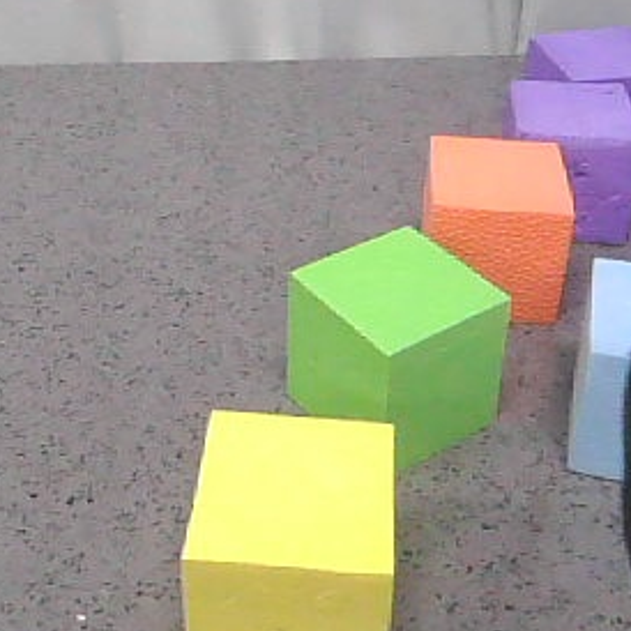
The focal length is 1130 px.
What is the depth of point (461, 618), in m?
0.375
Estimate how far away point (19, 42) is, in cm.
72.2
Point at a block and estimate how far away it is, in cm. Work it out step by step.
Position in the image: (289, 544)
Edge pixels: (182, 551), (391, 567)
Apparent size = sqrt((391 - 182)^2 + (567 - 551)^2) = 210 px
Actual size: about 5.9 cm
Depth = focal length * actual size / apparent size = 1130 * 5.9 / 210 = 31.7 cm
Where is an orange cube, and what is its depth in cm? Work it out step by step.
Position in the image: (498, 194)
Edge pixels: (424, 224), (571, 234)
Apparent size = sqrt((571 - 424)^2 + (234 - 224)^2) = 147 px
Actual size: about 6.2 cm
Depth = focal length * actual size / apparent size = 1130 * 6.2 / 147 = 47.7 cm
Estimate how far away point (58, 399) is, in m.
0.461
